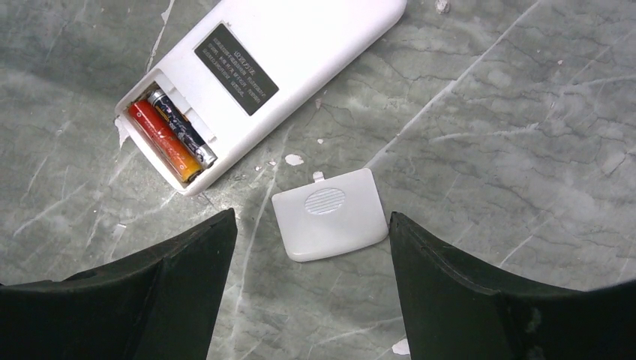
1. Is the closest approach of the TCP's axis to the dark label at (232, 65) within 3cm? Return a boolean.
False
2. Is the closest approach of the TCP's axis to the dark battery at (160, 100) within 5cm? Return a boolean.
False
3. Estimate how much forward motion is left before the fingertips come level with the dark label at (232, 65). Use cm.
Estimated 4.1cm.
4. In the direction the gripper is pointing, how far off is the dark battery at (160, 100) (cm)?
It's 3.8cm.
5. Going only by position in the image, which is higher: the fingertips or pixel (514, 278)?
In the image, the fingertips appear higher than pixel (514, 278).
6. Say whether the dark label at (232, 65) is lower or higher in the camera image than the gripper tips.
The dark label at (232, 65) is higher in the camera image.
